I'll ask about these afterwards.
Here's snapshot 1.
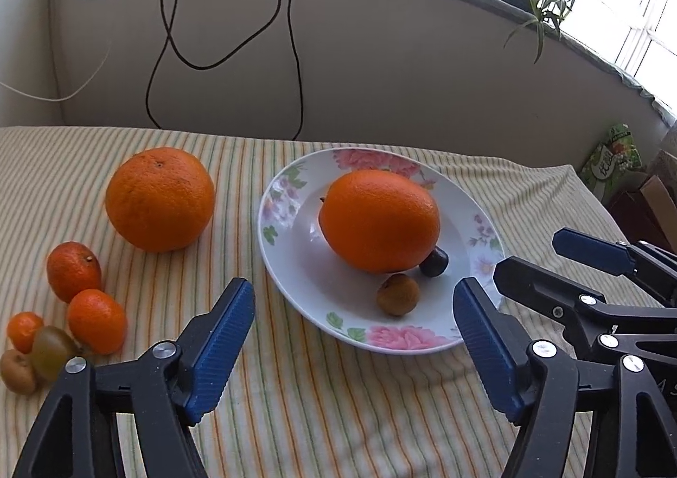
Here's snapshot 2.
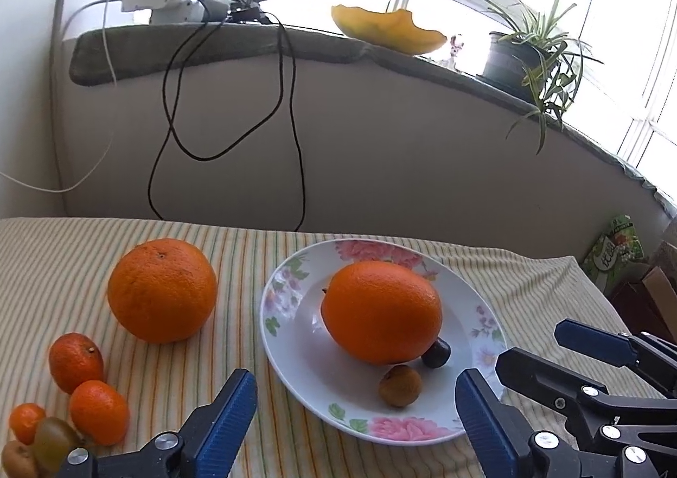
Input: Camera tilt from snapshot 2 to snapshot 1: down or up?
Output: Down
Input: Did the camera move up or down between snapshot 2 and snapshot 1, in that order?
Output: Down
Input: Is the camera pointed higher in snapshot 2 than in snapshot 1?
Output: Yes
